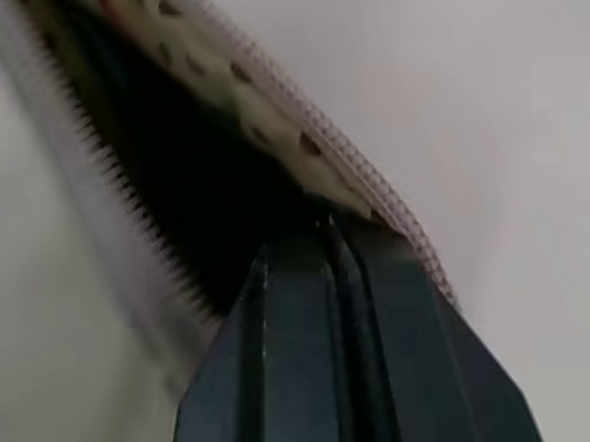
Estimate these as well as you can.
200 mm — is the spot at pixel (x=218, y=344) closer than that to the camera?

Yep.

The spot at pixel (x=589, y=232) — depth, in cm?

I'd estimate 26.8 cm.

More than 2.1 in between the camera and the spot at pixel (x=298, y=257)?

Yep.

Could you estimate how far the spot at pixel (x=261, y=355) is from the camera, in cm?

6.7 cm from the camera.

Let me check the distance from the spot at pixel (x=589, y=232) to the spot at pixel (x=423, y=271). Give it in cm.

I'd say 21.6 cm.

